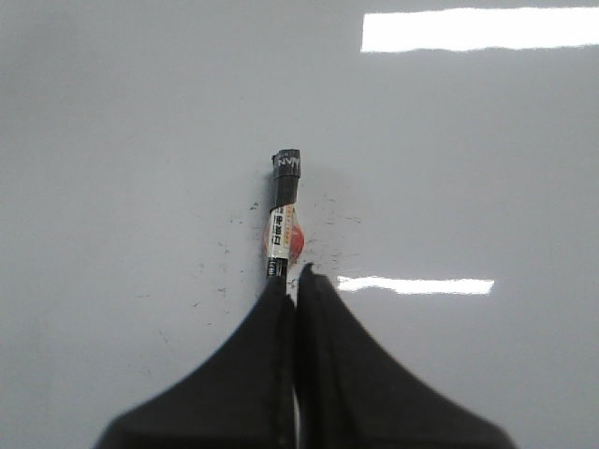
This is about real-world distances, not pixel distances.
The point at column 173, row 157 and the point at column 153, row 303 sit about 11.1cm from each other.
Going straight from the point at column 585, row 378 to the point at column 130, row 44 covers 42.5cm.
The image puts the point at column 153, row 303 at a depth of 33.4cm.
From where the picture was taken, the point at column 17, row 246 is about 34.4cm away.
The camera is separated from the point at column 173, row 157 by 35.9cm.
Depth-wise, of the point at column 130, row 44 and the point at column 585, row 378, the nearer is the point at column 585, row 378.
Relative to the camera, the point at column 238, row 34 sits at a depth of 38.2cm.
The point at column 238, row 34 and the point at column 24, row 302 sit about 26.3cm from each other.
